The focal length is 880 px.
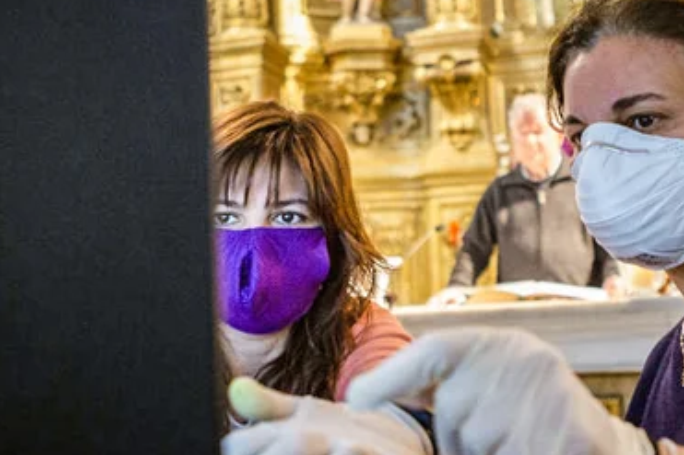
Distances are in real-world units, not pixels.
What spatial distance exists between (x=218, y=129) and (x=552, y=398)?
93cm

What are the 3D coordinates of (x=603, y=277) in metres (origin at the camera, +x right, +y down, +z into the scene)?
(1.24, 0.24, 4.06)

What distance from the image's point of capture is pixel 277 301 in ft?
4.37

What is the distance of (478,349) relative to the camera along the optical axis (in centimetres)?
64

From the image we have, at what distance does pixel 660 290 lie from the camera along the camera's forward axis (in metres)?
3.52

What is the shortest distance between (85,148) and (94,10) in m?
0.07

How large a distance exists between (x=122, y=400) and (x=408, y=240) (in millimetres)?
6110

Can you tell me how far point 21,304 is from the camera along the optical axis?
0.47 metres

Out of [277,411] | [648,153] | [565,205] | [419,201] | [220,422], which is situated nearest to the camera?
[220,422]

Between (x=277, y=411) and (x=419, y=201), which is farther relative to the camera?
(x=419, y=201)

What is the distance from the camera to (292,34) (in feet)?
22.3

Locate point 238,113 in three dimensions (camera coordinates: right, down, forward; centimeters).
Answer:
(-16, -19, 143)

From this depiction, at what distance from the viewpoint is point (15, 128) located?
1.60ft

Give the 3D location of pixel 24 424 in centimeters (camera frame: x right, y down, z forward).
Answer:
(-16, 10, 46)

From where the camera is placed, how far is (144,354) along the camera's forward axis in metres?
0.44

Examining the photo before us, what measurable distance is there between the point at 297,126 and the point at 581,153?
1.49 ft

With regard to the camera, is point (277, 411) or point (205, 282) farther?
point (277, 411)

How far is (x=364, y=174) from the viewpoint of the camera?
665 centimetres

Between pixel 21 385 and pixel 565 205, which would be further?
pixel 565 205

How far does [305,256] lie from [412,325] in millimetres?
2236

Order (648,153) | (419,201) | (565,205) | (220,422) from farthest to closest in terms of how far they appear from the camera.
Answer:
1. (419,201)
2. (565,205)
3. (648,153)
4. (220,422)

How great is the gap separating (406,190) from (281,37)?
1.53 m

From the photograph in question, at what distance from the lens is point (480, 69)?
248 inches
